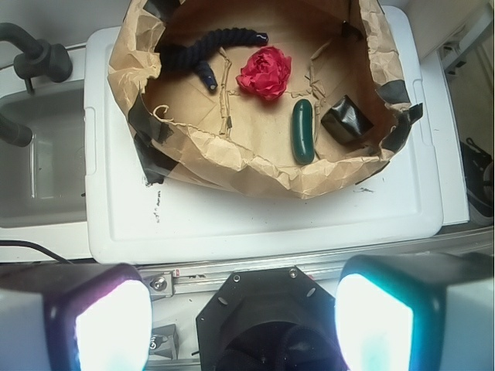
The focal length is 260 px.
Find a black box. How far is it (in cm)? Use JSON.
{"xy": [348, 120], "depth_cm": 24.9}
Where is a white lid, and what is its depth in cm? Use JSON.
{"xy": [254, 224], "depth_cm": 29.1}
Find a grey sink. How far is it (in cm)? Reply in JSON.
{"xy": [39, 170], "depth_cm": 32.6}
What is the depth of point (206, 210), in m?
0.293
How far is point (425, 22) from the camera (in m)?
0.266
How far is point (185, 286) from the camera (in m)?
0.289
